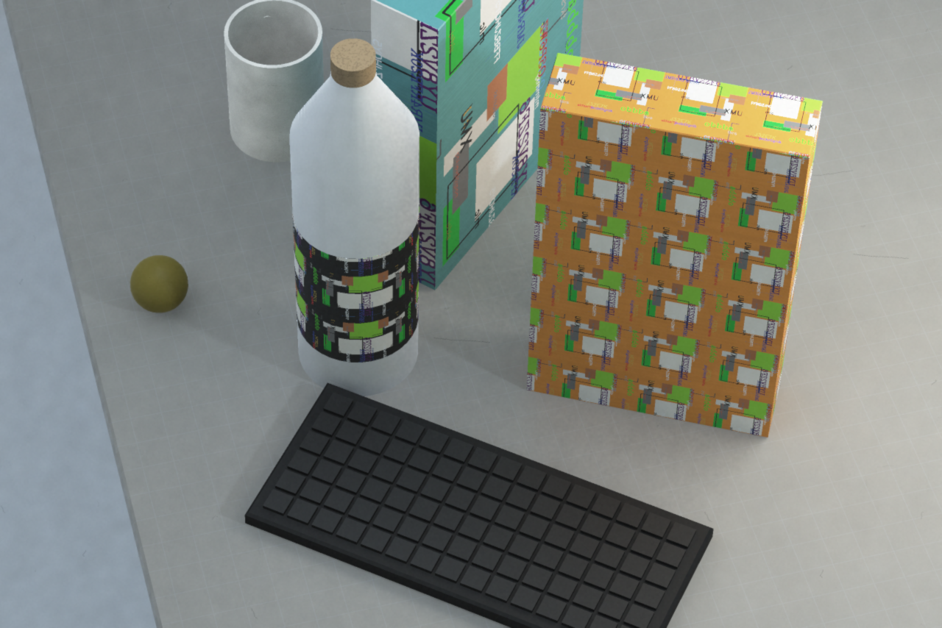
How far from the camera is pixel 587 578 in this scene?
217.3 cm

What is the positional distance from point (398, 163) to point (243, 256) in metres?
0.289

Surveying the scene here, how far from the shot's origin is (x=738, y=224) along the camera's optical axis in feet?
6.907

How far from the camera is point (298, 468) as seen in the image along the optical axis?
2229 millimetres

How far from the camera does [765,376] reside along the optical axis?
7.284ft

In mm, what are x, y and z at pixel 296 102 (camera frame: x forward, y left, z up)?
(2388, 132, 160)

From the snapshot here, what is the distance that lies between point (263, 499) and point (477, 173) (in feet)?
0.982

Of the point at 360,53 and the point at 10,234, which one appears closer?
the point at 360,53

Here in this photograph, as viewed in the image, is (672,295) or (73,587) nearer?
(672,295)

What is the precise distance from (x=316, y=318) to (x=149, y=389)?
0.474ft

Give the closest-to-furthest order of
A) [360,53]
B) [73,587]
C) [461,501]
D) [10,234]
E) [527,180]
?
[360,53] → [461,501] → [527,180] → [73,587] → [10,234]

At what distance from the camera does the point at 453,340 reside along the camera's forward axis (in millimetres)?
2326

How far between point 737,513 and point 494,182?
1.060 ft

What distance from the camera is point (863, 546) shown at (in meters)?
2.215

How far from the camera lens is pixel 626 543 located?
2192mm

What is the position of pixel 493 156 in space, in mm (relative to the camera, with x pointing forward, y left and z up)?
(2338, -17, 117)

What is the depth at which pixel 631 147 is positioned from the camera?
81.58 inches
